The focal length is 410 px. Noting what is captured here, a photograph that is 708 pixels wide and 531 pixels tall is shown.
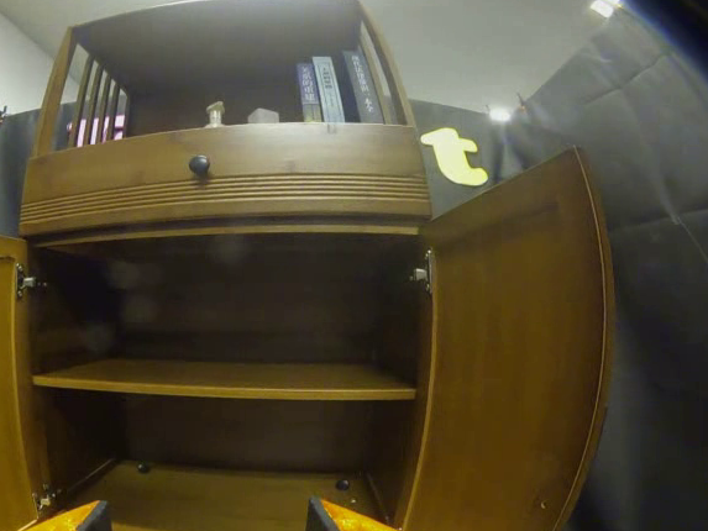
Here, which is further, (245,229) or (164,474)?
(164,474)

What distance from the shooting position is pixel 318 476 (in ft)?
0.86

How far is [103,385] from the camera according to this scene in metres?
0.14

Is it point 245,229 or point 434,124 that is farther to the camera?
point 434,124

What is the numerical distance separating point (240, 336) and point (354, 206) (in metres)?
0.17

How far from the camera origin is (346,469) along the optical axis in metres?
0.27

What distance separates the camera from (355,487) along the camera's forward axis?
0.24m

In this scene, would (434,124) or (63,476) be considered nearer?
(63,476)

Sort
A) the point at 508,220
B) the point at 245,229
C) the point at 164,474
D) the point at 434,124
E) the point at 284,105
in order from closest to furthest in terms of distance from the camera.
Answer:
the point at 508,220
the point at 245,229
the point at 164,474
the point at 284,105
the point at 434,124

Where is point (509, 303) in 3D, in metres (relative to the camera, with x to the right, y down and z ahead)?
(0.047, 0.010, 0.111)

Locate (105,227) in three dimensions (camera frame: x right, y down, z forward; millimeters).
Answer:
(-104, -23, 147)

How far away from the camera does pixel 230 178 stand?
0.520ft

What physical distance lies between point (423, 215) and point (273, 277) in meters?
0.15

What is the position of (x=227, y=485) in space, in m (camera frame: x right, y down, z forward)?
(-0.080, 0.178, 0.230)

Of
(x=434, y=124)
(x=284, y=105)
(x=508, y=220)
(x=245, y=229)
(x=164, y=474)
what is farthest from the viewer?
(x=434, y=124)

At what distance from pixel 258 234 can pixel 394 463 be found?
0.15m

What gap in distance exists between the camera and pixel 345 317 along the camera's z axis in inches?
11.47

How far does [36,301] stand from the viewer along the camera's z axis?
0.14m

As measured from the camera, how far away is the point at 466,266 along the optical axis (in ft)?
0.45

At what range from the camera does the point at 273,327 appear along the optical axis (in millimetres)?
283

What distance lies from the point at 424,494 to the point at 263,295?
19.5 cm

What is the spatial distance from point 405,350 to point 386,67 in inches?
6.90

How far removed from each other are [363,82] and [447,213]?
14.4cm
